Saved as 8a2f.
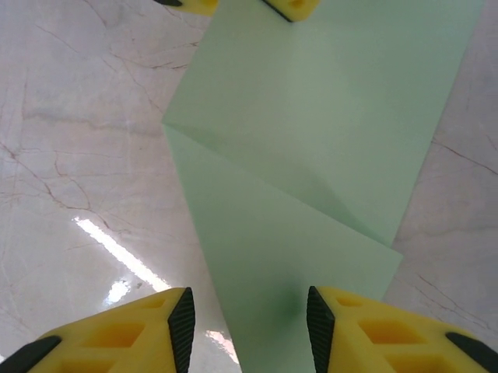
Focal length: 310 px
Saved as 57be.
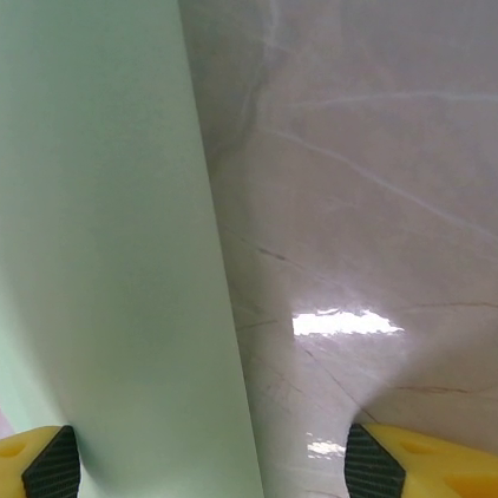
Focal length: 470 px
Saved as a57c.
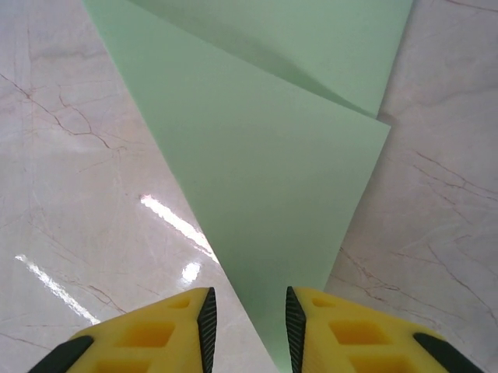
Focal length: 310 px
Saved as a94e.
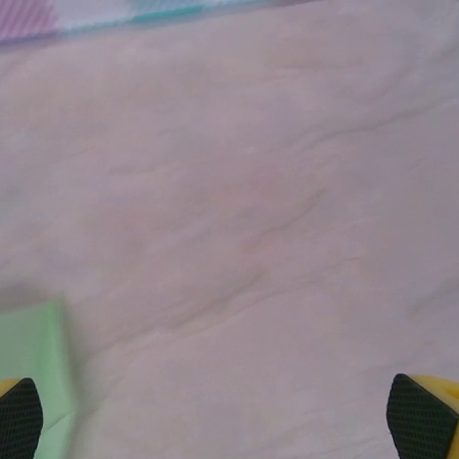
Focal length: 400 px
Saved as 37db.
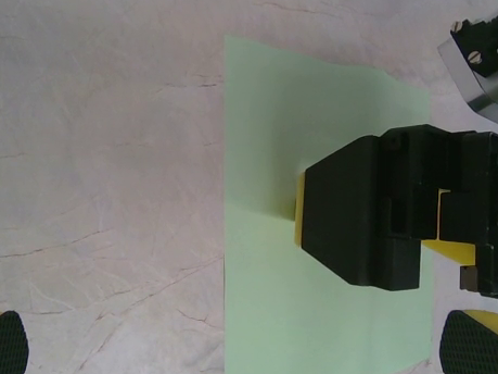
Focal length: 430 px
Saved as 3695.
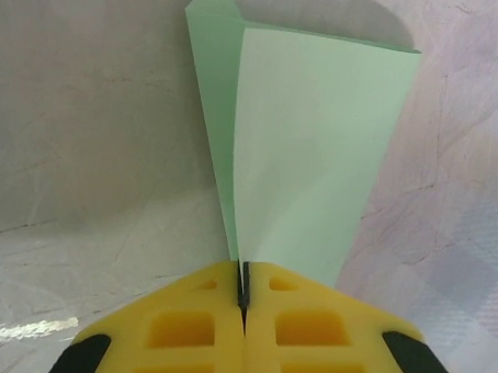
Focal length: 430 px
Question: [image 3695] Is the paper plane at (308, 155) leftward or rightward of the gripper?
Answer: right

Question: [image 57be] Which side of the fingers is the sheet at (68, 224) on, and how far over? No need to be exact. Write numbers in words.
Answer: one inch left

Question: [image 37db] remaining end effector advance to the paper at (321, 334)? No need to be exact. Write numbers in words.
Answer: four inches

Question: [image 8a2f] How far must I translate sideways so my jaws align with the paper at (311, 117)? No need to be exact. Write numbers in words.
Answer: one inch right

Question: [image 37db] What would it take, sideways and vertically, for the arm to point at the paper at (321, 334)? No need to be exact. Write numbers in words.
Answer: two inches right, five inches down

